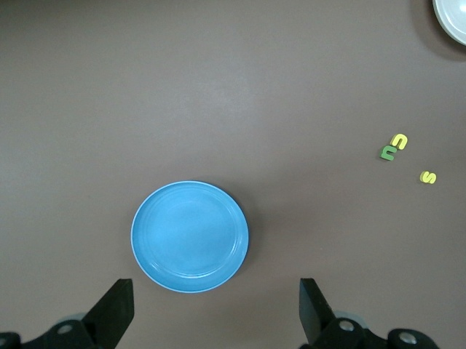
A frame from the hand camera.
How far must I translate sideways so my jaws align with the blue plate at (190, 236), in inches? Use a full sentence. The TCP must translate sideways to align with the blue plate at (190, 236), by 2.7in to the left.
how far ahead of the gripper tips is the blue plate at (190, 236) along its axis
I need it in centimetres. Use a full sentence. The approach-axis offset between the TCP and the blue plate at (190, 236) is 32.3cm.
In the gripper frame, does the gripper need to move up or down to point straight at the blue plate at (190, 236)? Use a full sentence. For pointing at the blue plate at (190, 236), the required vertical shift in the end effector's frame is down.
